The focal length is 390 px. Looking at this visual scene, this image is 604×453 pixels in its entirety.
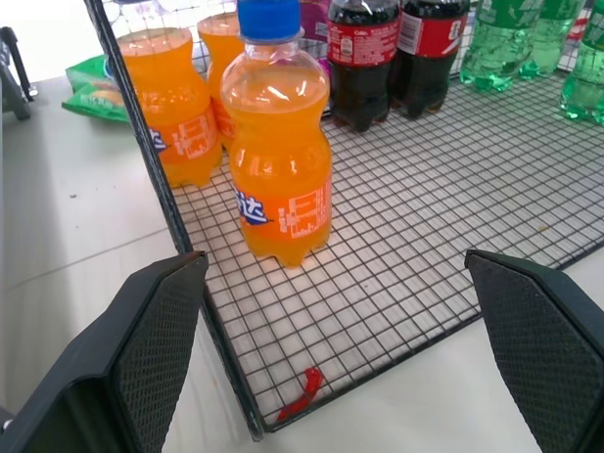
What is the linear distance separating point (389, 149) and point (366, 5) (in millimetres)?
122

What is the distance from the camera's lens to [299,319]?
24.0 centimetres

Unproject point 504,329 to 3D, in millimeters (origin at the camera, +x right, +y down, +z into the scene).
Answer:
(45, 23, 86)

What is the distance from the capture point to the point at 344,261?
27.0 centimetres

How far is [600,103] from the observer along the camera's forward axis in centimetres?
36.0

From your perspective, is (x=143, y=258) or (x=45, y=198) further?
(x=45, y=198)

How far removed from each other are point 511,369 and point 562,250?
0.744 ft

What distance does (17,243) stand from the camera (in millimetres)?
289

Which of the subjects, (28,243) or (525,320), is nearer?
(525,320)

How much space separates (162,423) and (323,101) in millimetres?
168

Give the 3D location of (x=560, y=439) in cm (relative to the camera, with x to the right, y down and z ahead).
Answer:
(4.5, 3.7, 6.7)

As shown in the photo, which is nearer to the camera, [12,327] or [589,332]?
[589,332]

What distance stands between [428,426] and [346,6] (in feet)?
0.99

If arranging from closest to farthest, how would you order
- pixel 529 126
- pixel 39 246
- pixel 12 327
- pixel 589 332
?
pixel 589 332
pixel 12 327
pixel 39 246
pixel 529 126

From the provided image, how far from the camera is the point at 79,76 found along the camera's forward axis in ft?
1.41

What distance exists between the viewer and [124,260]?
28.0cm

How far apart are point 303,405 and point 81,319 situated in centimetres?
15.0

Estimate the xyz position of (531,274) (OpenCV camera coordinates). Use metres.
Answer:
(0.047, 0.010, 0.078)

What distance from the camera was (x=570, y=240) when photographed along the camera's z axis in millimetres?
271

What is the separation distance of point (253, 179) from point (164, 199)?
9.8cm

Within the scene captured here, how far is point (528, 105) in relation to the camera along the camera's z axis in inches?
16.07

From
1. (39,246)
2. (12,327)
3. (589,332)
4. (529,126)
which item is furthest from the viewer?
(529,126)

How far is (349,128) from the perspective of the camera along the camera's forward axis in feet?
1.27
